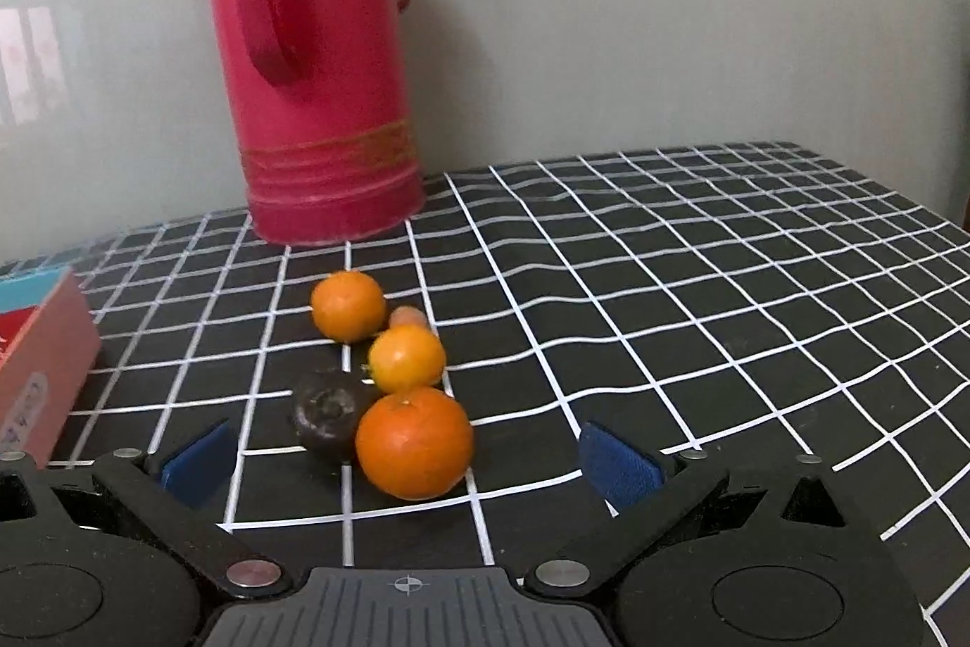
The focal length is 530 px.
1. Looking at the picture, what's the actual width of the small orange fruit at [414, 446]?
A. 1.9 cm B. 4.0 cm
B.
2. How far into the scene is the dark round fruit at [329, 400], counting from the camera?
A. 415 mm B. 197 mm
B.
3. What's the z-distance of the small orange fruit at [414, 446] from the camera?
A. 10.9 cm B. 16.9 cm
B.
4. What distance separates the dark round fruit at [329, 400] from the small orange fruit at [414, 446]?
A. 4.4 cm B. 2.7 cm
A.
